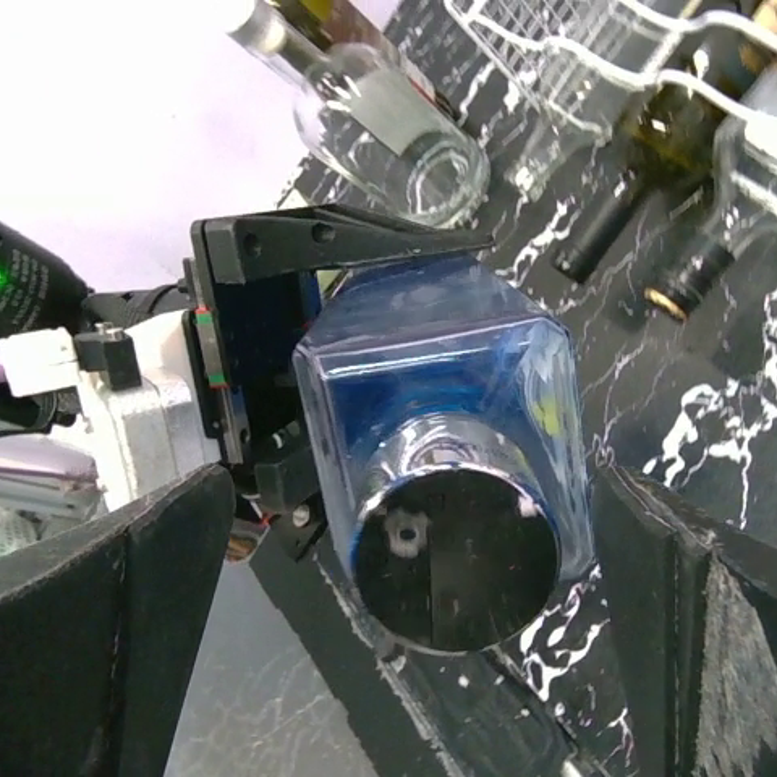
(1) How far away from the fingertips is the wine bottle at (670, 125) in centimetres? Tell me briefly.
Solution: The gap between the jaw tips and the wine bottle at (670, 125) is about 36.0 centimeters.
